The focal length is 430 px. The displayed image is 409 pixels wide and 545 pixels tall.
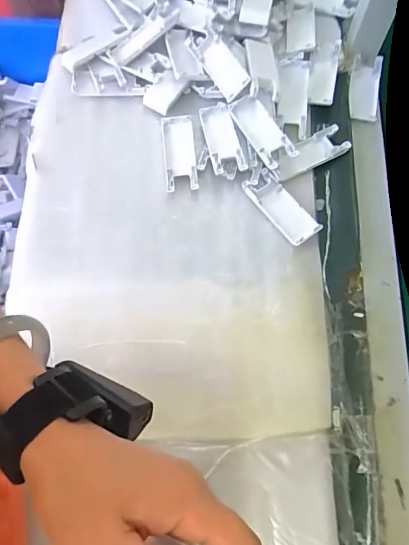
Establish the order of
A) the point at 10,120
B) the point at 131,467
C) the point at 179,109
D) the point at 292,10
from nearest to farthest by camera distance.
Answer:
the point at 131,467, the point at 179,109, the point at 292,10, the point at 10,120

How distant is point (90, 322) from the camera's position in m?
0.458

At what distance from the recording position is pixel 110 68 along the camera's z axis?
57.5cm

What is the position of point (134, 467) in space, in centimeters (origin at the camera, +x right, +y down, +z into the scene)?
(-3.4, 9.6, 20.8)

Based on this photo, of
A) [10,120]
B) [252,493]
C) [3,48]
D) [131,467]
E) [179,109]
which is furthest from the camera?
[10,120]

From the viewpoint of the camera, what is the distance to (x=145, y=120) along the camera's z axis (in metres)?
0.563

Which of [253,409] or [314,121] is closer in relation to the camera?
[253,409]

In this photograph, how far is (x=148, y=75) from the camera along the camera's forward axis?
57.3cm

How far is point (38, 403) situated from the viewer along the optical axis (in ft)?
0.744

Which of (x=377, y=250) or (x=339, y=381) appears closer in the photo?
(x=339, y=381)

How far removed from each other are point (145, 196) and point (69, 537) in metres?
0.393

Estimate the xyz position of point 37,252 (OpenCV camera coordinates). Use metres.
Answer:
(-0.192, -0.023, 0.490)

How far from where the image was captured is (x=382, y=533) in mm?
408

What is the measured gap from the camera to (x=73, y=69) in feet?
1.875

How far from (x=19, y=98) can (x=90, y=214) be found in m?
0.477

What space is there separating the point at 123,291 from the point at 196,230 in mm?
115

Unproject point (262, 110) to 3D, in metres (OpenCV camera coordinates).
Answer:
(0.073, -0.206, 0.540)

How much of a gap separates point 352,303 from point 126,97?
15.56 inches

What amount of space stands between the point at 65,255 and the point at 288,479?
0.339 m

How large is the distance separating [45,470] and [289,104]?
50.6 cm

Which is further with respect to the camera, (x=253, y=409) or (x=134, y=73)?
(x=134, y=73)

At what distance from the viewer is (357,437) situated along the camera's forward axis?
1.432 ft

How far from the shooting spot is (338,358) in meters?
0.462
